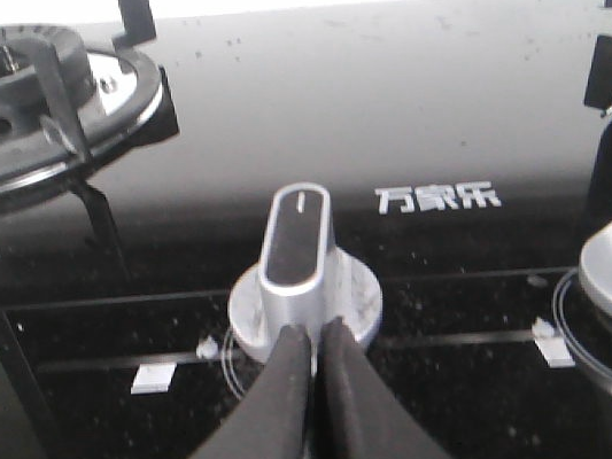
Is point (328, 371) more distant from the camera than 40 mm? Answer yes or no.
Yes

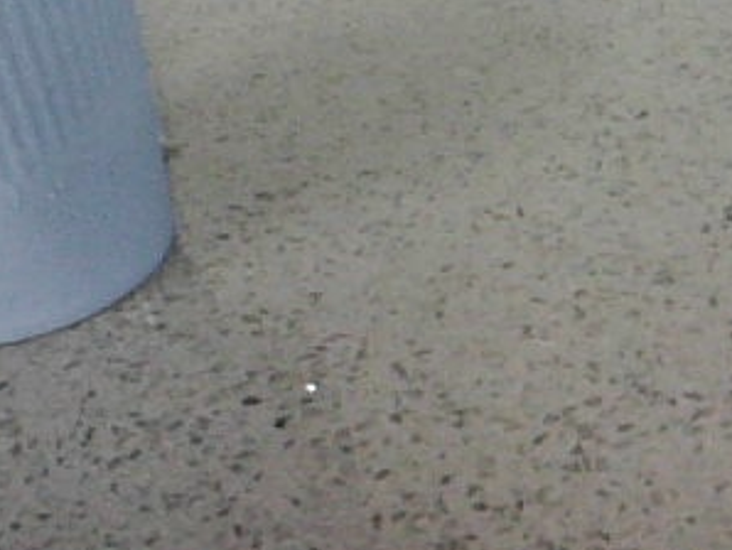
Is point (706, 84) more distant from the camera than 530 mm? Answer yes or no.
No

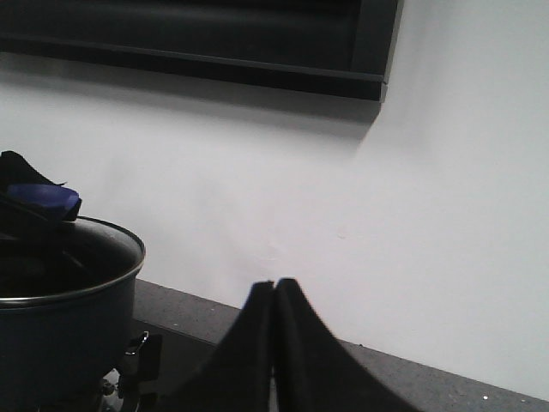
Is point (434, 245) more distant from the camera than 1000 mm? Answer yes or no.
No

